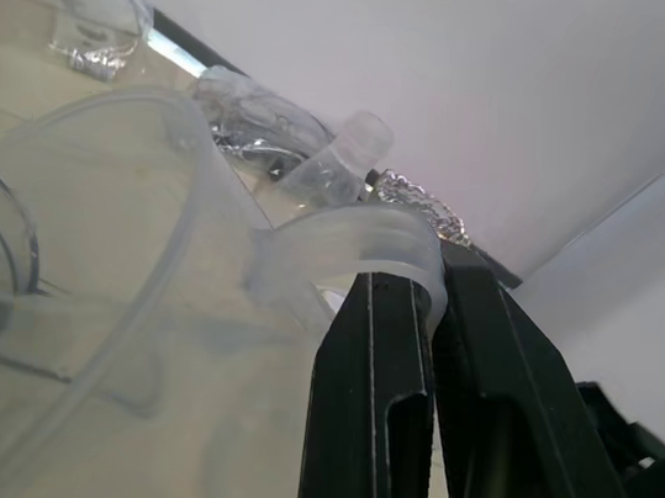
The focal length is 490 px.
**Question:** The surface at x=637, y=180 — depth? Report lengths in centimetres.
**Answer:** 77.1 cm.

**Question:** Checking: how far is the surface at x=373, y=248 from the surface at x=395, y=329? Report lengths in centimetres.
**Answer:** 1.7 cm.

**Question:** Compute the depth of the surface at x=395, y=329 in camera coordinates. Report lengths in centimetres.
**Answer:** 6.6 cm.

**Question:** What depth would a depth sensor at the camera report for the surface at x=315, y=402? Report lengths in centimetres.
**Answer:** 6.1 cm.

**Question:** Estimate depth: the surface at x=355, y=252. Report lengths in centimetres.
**Answer:** 8.1 cm.

